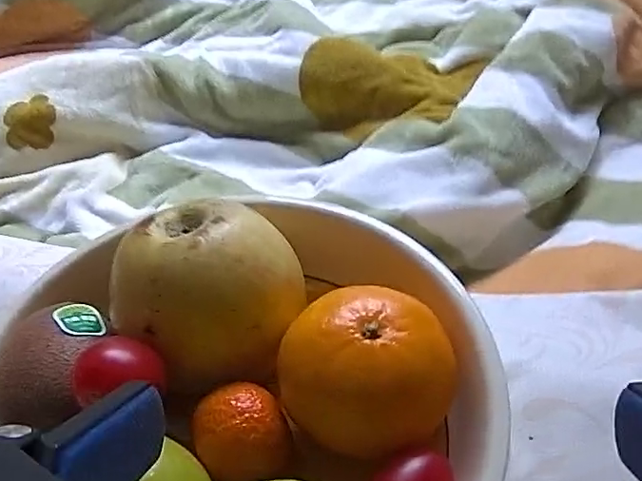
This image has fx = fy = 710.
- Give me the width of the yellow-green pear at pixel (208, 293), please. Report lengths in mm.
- 71 millimetres.
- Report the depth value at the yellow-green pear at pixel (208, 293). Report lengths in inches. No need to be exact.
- 9 inches.
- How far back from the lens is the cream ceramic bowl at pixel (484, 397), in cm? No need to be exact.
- 22 centimetres.
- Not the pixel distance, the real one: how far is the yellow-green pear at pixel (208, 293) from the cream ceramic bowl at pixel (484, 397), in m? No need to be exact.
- 0.09 metres.
